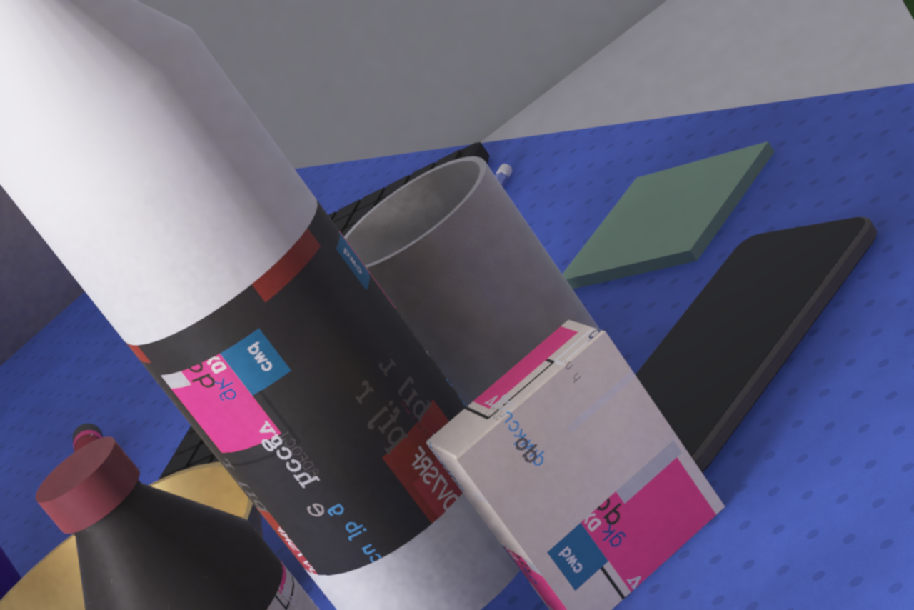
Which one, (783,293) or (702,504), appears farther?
(783,293)

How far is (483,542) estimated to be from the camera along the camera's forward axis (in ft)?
2.457

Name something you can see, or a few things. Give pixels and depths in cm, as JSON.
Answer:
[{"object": "box", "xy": [577, 471], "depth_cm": 68.3}, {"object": "tile", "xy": [667, 217], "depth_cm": 94.1}]

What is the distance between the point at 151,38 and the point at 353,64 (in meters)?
2.872

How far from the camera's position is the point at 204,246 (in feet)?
2.270

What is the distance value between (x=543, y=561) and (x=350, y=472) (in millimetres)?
85

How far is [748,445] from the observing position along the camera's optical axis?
2.412 ft

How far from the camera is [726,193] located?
3.028ft

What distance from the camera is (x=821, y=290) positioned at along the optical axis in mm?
786

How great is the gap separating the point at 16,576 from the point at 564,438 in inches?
18.61

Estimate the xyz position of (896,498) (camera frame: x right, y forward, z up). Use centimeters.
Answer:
(14.3, 65.1, -6.3)

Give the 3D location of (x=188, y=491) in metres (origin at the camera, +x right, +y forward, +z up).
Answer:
(-0.122, 0.907, -0.084)

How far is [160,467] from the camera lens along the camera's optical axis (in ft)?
3.564

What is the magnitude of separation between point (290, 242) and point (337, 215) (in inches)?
20.12

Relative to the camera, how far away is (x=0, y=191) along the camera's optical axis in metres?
1.468

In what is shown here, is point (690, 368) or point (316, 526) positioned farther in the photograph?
point (690, 368)

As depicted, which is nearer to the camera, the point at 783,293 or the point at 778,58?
the point at 783,293

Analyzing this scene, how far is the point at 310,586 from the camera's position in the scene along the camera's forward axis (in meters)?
0.854
